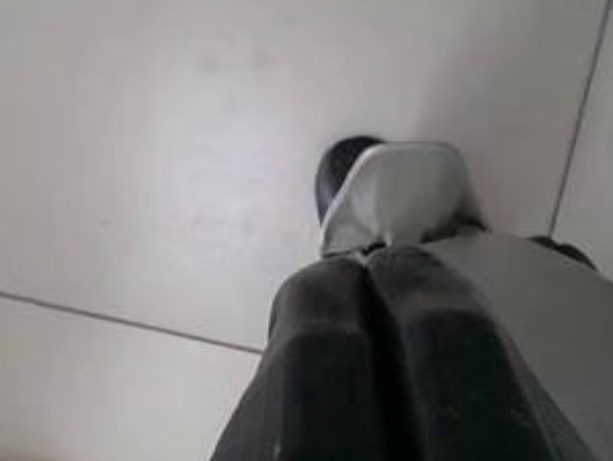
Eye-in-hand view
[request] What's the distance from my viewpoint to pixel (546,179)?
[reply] 0.612 meters
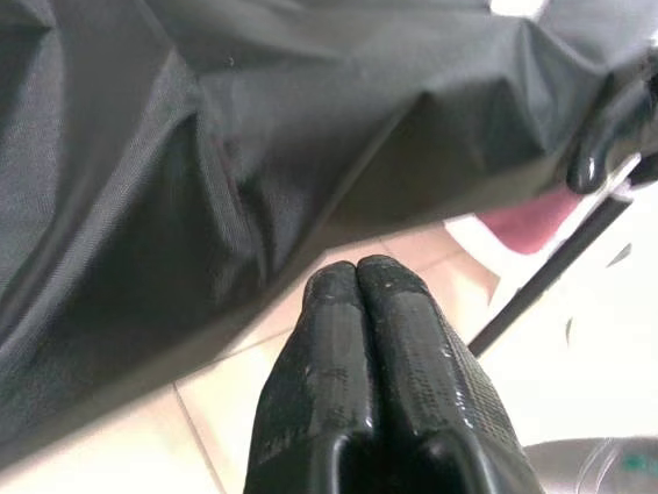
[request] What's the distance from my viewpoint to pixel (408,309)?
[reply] 0.070 meters
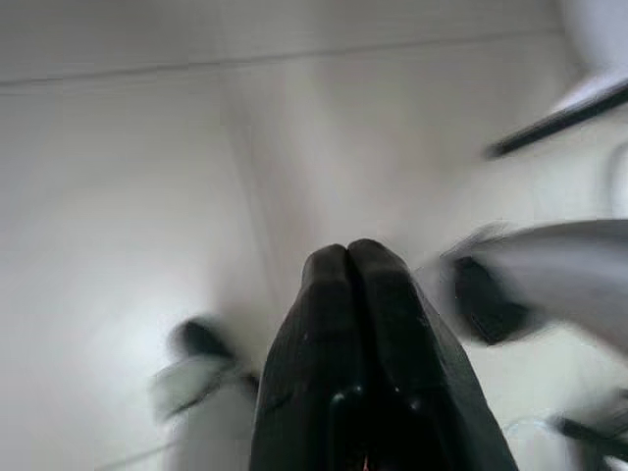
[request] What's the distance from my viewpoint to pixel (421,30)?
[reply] 0.844 meters
